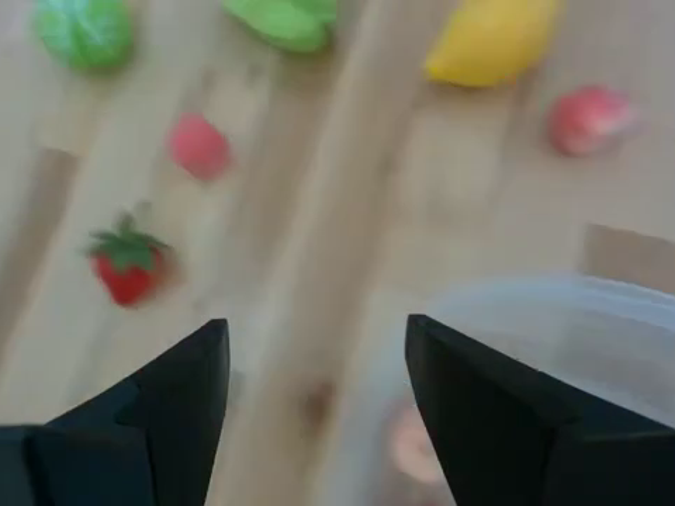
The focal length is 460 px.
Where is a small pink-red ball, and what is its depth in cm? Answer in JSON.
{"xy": [198, 145], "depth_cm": 22.9}
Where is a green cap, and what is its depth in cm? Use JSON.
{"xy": [127, 264], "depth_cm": 21.3}
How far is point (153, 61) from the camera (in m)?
0.270
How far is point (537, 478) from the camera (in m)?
0.060
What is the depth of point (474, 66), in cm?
20.7
